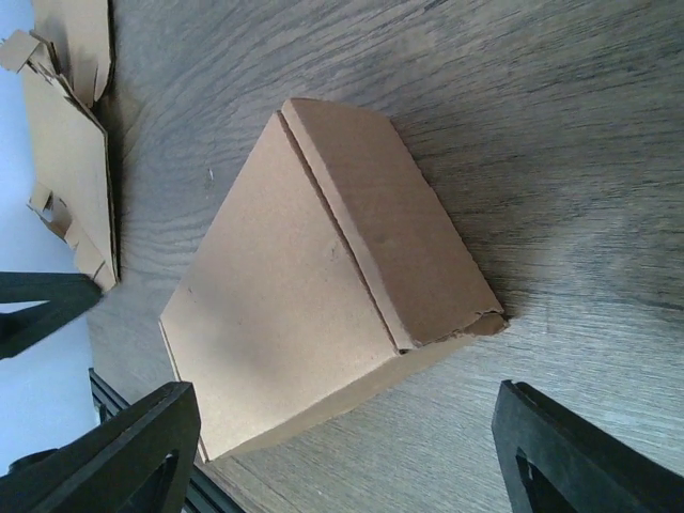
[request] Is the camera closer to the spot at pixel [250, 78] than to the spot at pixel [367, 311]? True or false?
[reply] False
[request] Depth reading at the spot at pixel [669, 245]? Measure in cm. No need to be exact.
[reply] 11 cm from the camera.
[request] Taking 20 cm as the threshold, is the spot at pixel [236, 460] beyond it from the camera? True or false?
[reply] True
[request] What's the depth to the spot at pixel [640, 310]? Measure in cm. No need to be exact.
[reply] Roughly 11 cm from the viewpoint.
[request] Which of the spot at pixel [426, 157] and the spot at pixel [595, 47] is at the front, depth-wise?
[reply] Should be the spot at pixel [595, 47].
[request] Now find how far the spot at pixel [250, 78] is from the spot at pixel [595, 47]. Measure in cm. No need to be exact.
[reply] Around 18 cm, point to point.
